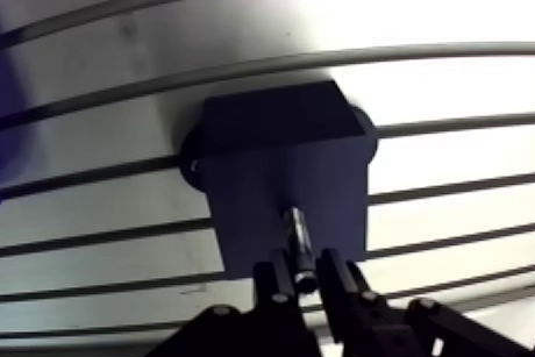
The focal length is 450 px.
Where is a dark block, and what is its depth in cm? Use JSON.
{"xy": [258, 152], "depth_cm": 18.8}
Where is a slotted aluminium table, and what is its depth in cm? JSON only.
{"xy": [457, 87], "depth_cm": 23.6}
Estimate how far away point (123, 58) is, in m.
0.23
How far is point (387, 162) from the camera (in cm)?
27.0
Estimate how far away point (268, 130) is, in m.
0.20
